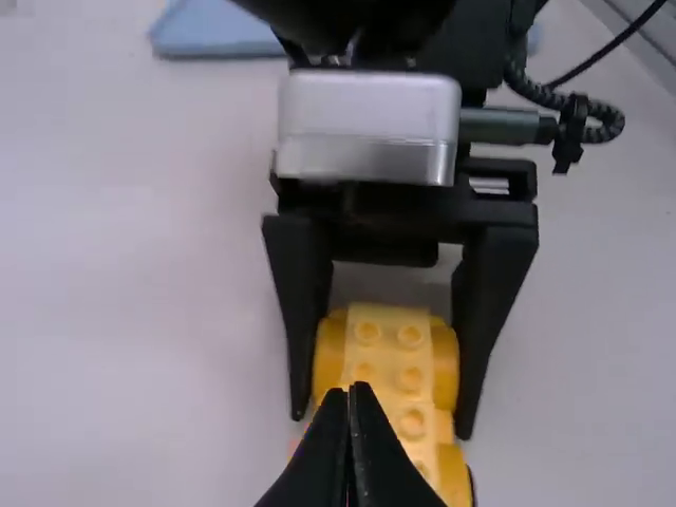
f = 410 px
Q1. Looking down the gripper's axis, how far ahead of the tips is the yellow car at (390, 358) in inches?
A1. 1.8 inches

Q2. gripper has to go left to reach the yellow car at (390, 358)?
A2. no

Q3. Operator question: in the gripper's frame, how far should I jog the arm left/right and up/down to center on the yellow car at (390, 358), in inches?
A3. right: 0.6 inches, down: 0.9 inches

